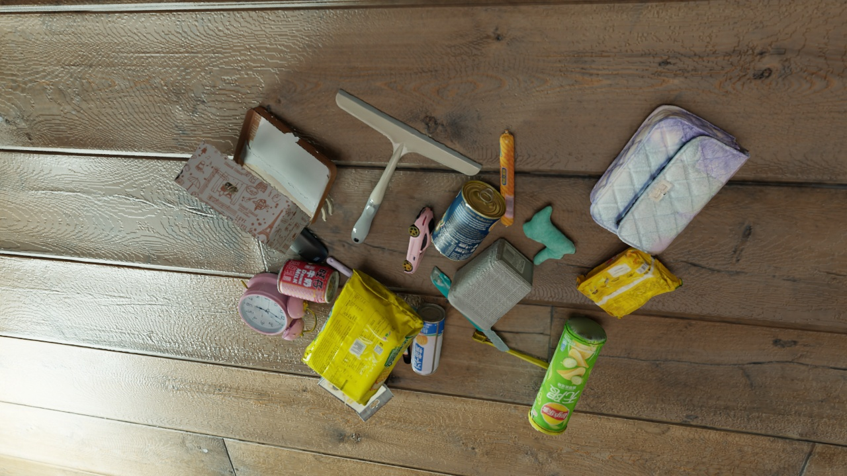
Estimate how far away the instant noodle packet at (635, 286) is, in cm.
94.9
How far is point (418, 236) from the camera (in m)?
0.982
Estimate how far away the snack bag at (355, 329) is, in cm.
109.1
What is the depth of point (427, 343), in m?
1.086
